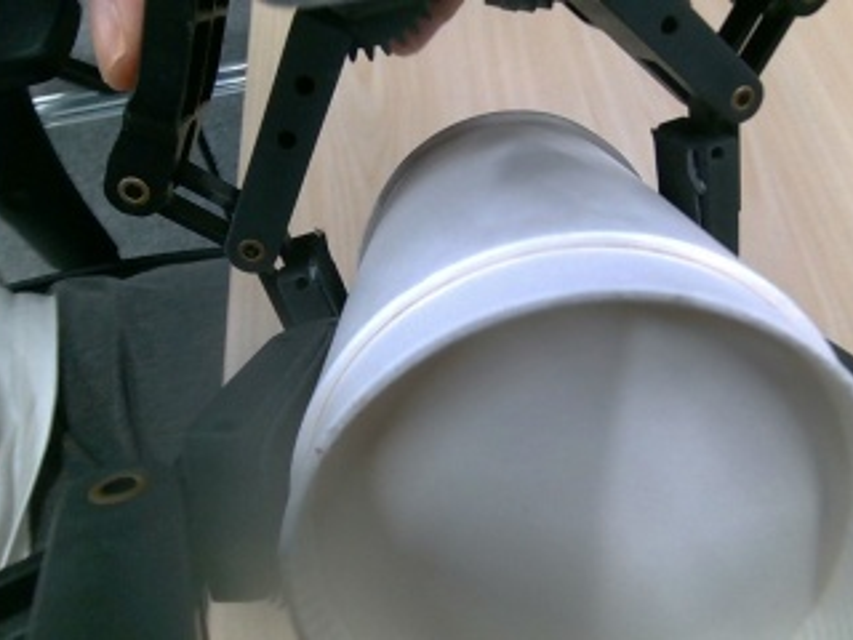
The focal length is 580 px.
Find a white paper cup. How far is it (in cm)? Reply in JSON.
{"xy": [595, 465], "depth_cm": 6.9}
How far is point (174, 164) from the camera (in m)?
0.10
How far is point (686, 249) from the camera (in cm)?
6.3
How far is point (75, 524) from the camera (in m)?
0.06
